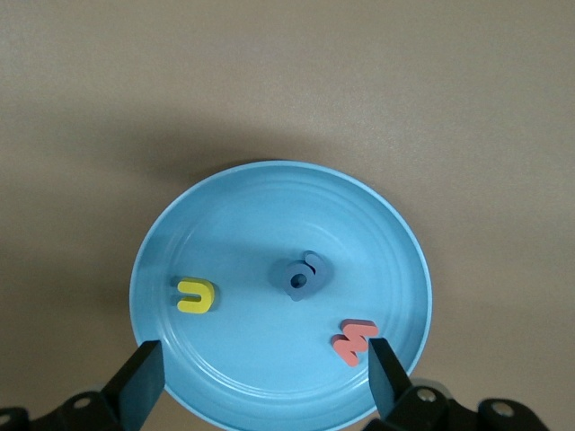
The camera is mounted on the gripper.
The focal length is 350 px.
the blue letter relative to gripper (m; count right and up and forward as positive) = [0.021, 0.012, 0.073]
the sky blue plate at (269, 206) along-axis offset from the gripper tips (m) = 0.074
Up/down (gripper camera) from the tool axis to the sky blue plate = up
